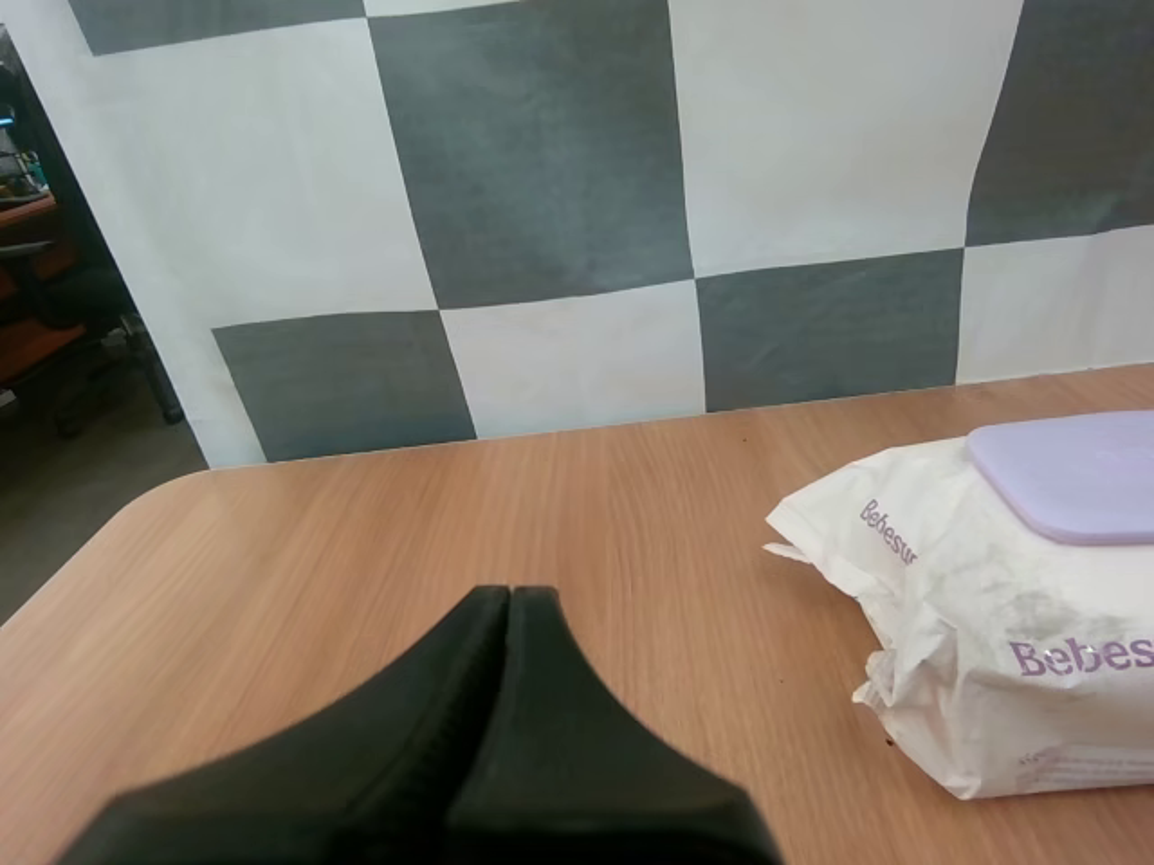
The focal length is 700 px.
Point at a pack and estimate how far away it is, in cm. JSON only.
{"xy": [981, 613], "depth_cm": 20.0}
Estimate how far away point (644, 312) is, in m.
0.418
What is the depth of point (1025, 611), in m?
0.197
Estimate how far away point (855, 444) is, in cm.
39.0
